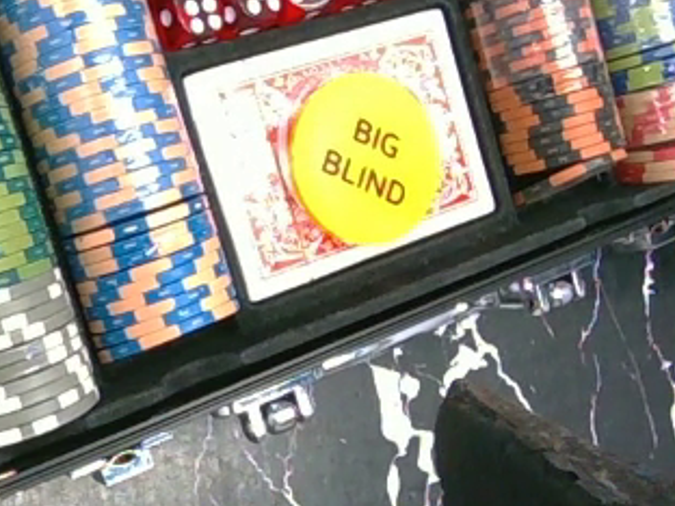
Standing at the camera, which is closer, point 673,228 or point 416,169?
point 416,169

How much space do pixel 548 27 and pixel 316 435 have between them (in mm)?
143

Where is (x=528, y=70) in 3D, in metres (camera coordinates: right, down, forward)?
(0.055, -0.055, 0.296)

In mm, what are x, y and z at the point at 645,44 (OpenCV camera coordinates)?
(95, -65, 318)

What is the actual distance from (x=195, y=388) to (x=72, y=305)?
39mm

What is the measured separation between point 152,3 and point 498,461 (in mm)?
172

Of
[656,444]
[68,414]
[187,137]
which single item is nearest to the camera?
[68,414]

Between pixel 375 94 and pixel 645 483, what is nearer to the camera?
pixel 645 483

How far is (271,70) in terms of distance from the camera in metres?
0.266

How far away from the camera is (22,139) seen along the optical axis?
0.226 metres

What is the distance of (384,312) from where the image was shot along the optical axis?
0.893 ft

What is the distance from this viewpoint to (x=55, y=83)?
216mm

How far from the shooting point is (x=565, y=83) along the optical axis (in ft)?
0.971

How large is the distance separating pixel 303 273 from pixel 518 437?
153mm

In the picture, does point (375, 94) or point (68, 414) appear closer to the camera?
point (68, 414)

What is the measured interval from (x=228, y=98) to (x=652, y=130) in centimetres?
14.3

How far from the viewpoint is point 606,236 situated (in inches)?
12.35

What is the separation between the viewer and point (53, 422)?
20.7 centimetres

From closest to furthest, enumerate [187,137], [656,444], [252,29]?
[187,137]
[252,29]
[656,444]

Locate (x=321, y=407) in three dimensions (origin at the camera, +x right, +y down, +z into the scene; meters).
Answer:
(-0.006, 0.050, 0.305)

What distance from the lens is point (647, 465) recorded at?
382mm

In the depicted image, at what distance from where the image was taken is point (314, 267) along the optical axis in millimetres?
270
